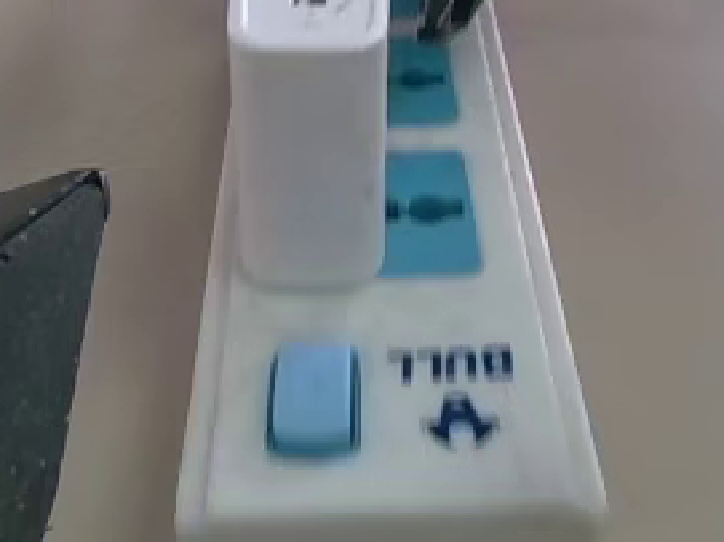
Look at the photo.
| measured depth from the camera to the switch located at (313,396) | 0.153 metres |
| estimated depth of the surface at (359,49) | 0.145 metres |
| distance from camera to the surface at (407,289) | 0.172 metres |
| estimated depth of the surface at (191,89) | 0.267 metres |
